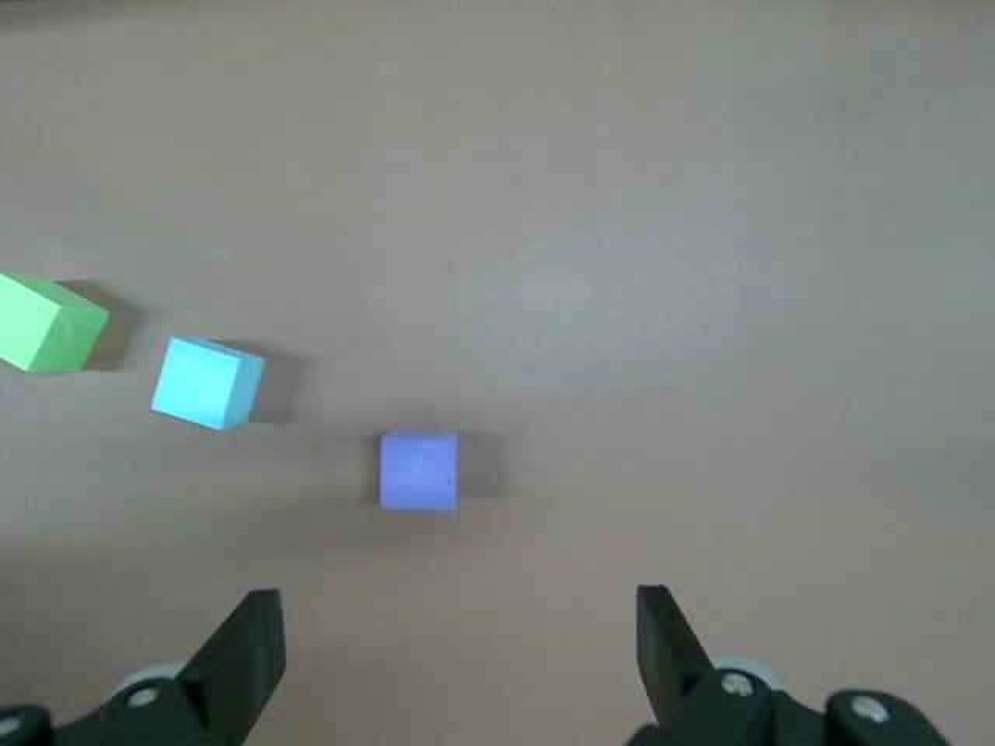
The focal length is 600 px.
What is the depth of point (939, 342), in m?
0.551
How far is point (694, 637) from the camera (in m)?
0.123
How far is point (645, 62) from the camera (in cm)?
54.0
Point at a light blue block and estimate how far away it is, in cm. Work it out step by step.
Location: (209, 383)
Edge pixels: (161, 371), (255, 397)
Size in the image = sqrt((255 - 161)^2 + (397 - 371)^2) = 98 px
Actual size ≈ 7.9 cm
Distance = focal length * actual size / size in the image = 600 * 7.9 / 98 = 48.4 cm
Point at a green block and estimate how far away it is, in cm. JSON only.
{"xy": [50, 322], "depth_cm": 48.2}
